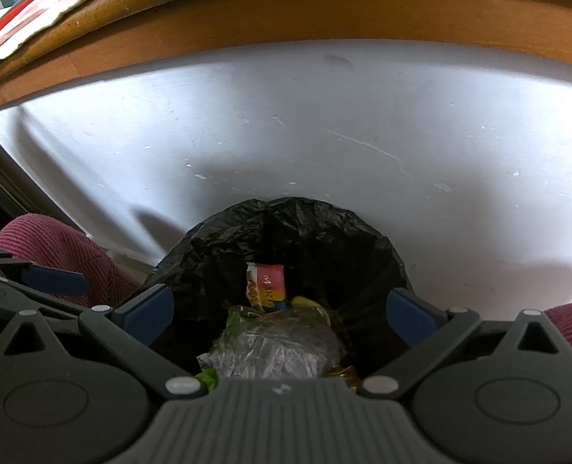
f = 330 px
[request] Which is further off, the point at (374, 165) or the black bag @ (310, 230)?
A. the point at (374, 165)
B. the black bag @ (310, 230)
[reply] B
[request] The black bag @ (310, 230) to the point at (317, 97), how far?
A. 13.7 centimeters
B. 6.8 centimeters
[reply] A
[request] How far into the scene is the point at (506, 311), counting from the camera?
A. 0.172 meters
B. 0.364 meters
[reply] B
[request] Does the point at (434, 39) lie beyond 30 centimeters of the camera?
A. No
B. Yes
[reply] A
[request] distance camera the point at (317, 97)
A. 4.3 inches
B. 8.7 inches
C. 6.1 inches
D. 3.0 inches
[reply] B
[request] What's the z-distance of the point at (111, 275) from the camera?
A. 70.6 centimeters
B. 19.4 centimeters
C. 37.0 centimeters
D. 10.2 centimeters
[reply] C
